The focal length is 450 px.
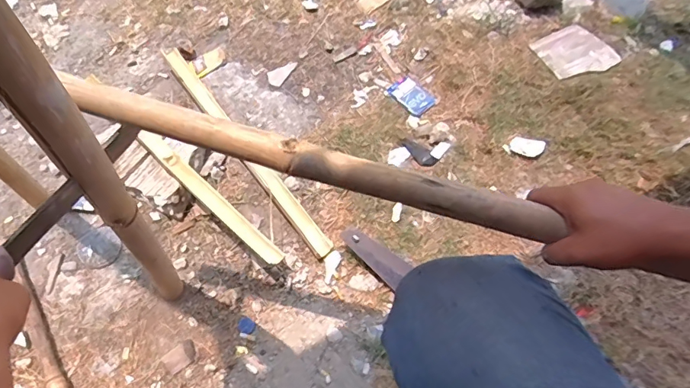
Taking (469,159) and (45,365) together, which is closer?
(45,365)

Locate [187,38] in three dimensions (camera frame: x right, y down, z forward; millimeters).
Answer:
(-426, -413, 1184)

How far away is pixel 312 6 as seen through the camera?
4.190 ft

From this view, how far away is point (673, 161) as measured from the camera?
1049 millimetres

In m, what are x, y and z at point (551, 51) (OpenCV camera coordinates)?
(0.488, -0.340, 1.188)

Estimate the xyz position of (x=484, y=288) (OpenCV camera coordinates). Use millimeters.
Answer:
(150, 106, 513)

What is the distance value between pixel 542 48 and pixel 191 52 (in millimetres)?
869

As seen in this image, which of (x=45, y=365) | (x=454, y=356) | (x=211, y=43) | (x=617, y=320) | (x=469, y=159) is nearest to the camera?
(x=454, y=356)

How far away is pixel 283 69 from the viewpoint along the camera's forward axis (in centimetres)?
115.5

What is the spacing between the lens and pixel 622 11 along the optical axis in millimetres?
1248

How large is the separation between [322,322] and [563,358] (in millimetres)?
465

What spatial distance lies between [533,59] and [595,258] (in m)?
0.845

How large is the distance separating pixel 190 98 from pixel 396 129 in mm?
504

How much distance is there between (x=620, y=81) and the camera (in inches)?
45.60

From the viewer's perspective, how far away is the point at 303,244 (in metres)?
0.939

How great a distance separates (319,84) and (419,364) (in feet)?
2.691

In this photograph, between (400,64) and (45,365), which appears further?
(400,64)

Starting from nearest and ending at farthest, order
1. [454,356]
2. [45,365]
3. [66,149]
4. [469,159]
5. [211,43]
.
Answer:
[66,149] < [454,356] < [45,365] < [469,159] < [211,43]

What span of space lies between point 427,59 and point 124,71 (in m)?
0.787

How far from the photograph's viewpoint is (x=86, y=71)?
114.0 centimetres

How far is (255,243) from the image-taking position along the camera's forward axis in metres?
0.844

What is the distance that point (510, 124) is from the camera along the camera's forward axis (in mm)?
1096

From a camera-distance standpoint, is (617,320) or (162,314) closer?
(162,314)
